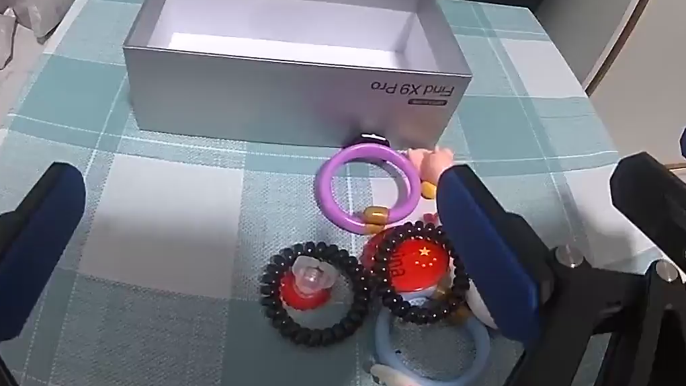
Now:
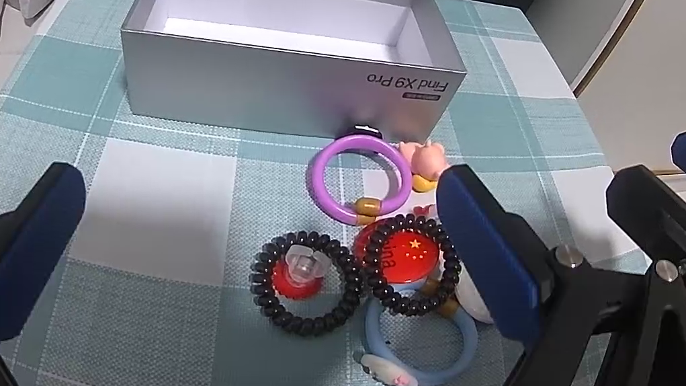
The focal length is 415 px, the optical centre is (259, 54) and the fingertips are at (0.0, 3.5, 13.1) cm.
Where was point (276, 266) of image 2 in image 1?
[284, 278]
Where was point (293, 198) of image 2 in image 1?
[301, 208]
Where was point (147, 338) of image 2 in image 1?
[155, 351]
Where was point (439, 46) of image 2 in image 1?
[444, 50]
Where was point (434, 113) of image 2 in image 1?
[441, 119]
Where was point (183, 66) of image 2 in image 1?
[187, 81]
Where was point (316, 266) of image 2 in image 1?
[323, 277]
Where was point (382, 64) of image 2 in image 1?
[386, 72]
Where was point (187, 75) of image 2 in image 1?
[190, 89]
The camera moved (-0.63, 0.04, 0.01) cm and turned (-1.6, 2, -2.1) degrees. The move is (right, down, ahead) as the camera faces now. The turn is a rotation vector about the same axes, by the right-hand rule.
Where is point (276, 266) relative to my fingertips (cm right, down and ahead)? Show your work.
In image 1: (284, 278)
Lens distortion: significant, but it mostly cancels in the depth
Without the rotation = (284, 278) rotated by (1.6, -2, 2.1) degrees = (261, 263)
Shift in x = 261 - 276 = -15 px
Pixels from centre = 261 - 259 = 2 px
Depth = (focal length * move right - pixels from centre * move ahead) / shift = (415 * (-0.63) - 2 * 0.01) / (-15) = (-261.45 - 0.02) / (-15) = -261.47 / (-15) = 17.4 cm
Right of the camera ~ 0.8 cm
Down from the camera ~ 9.8 cm
From the fingertips = (right, down, depth) - fingertips = (0.8, 9.8, 17.4) - (0.0, 3.5, 13.1) = (0.8, 6.3, 4.3) cm
Between the fingers? no
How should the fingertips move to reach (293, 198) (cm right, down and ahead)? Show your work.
In image 1: (301, 208)
Lens distortion: small
Without the rotation = (301, 208) rotated by (1.6, -2, 2.1) degrees = (281, 196)
Shift in x = 281 - 293 = -12 px
Pixels from centre = 281 - 259 = 22 px
Depth = (focal length * move right - pixels from centre * move ahead) / shift = (415 * (-0.63) - 22 * 0.01) / (-12) = (-261.45 - 0.22) / (-12) = -261.67 / (-12) = 21.8 cm
Right of the camera ~ 1.9 cm
Down from the camera ~ 7.9 cm
From the fingertips = (right, down, depth) - fingertips = (1.9, 7.9, 21.8) - (0.0, 3.5, 13.1) = (1.9, 4.4, 8.7) cm
Between the fingers? no
